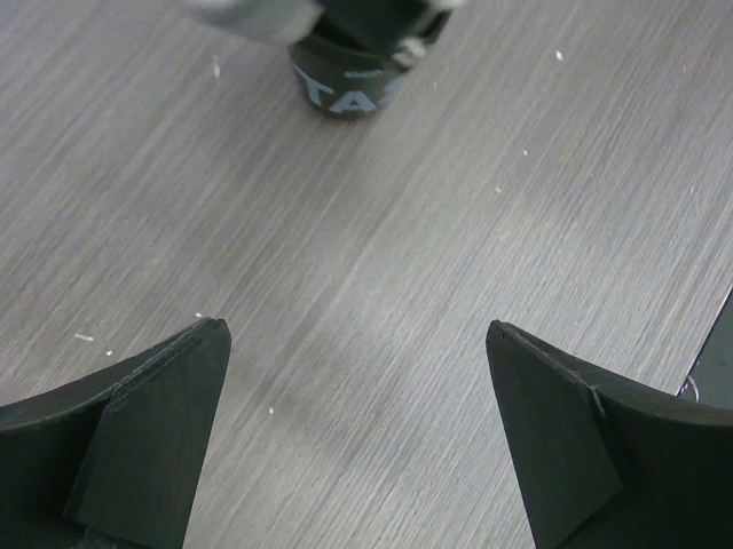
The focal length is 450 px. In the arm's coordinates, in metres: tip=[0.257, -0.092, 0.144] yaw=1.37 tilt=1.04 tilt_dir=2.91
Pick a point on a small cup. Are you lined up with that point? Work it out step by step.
Small cup: at (347, 82)
Going straight down, the gripper lands at: (347, 340)
Offset right in the image ≈ -0.003 m
Offset up in the image ≈ 0.130 m
Image right, in the arm's axes = (cos(yaw), sin(yaw)) = (cos(1.37), sin(1.37)) = (0.199, 0.980)
Image up, in the arm's axes = (-sin(yaw), cos(yaw)) = (-0.980, 0.199)
Move = offset right * image right + offset up * image up = -0.003 * (0.199, 0.980) + 0.130 * (-0.980, 0.199) = (-0.128, 0.023) m
Target = tip + move = (0.257, -0.092) + (-0.128, 0.023) = (0.129, -0.069) m
Length of the move = sqrt((-0.128)^2 + 0.023^2) = 0.130 m
Lined up (within 0.02 m)? 0.130 >= 0.02, so no
